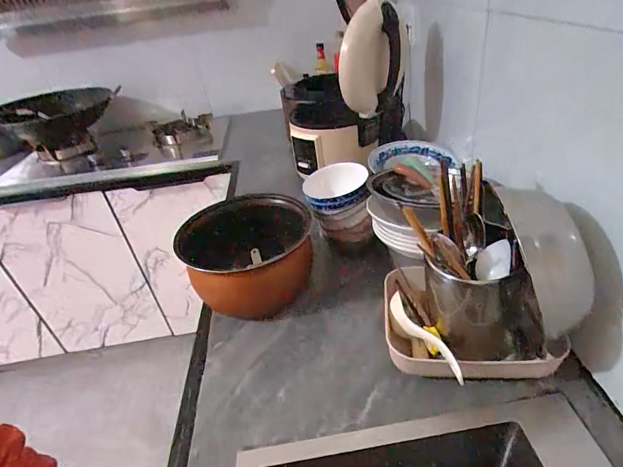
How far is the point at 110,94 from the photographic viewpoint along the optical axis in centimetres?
131.9

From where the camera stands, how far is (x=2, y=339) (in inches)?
58.00

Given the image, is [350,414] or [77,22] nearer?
[350,414]

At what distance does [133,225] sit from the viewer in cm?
129.8

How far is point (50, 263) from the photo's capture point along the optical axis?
52.73 inches

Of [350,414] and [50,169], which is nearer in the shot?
[350,414]

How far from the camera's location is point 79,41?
1.187 meters

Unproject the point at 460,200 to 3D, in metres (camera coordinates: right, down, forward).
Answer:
(0.197, -0.044, 0.490)

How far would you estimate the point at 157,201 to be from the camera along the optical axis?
1248 millimetres

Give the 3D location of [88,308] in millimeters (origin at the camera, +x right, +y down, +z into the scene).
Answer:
(-821, 276, 1476)

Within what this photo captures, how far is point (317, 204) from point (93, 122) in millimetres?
978

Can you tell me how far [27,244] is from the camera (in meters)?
1.272

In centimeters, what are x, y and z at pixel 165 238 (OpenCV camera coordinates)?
(-49.5, 1.6, 134.5)

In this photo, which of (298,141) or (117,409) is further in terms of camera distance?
(117,409)

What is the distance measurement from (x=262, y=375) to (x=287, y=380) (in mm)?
37

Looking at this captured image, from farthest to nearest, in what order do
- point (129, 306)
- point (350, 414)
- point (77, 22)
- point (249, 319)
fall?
point (129, 306) → point (77, 22) → point (249, 319) → point (350, 414)

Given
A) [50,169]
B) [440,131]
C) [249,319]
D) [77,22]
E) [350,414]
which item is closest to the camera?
[350,414]

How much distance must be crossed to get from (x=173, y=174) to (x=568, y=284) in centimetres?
110.6

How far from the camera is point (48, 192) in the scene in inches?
47.61

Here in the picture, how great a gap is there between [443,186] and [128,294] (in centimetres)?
132.4

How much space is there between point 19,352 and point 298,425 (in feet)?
4.880

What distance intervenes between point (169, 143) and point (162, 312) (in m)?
0.655

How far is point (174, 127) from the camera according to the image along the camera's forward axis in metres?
1.374
